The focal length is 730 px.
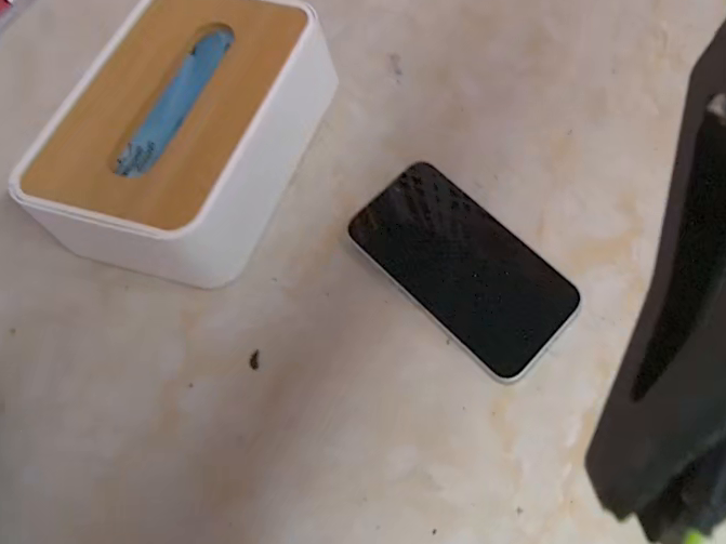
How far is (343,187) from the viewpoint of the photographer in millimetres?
506

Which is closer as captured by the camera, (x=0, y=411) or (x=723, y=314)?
(x=723, y=314)

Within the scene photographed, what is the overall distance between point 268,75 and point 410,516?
0.263 m

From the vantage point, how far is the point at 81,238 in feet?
1.620

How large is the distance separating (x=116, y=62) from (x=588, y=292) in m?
0.330

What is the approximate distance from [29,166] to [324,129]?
172mm

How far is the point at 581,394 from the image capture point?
1.316 feet

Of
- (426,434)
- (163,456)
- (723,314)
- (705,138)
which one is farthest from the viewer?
(163,456)

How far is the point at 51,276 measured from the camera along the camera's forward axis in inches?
20.69

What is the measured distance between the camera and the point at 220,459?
1.445 feet

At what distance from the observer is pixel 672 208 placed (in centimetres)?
12.6

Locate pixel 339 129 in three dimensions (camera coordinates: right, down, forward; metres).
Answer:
(-0.012, -0.095, 0.529)

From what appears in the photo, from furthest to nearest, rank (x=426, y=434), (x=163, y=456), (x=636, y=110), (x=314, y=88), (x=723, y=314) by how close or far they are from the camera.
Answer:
(x=314, y=88) > (x=636, y=110) > (x=163, y=456) > (x=426, y=434) > (x=723, y=314)

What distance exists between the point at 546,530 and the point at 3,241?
0.389 meters

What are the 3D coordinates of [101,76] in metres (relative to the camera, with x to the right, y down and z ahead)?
(-0.156, -0.118, 0.510)

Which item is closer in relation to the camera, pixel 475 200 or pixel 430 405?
pixel 430 405

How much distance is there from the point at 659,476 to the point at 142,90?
45.1 cm

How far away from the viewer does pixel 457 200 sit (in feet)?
1.536

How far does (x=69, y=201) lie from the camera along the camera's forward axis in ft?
1.536

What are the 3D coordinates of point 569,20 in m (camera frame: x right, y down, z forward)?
(0.158, -0.182, 0.530)

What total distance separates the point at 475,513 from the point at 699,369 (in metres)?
0.308

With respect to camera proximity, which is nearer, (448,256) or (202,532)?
(202,532)

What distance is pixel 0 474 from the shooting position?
1.539 ft
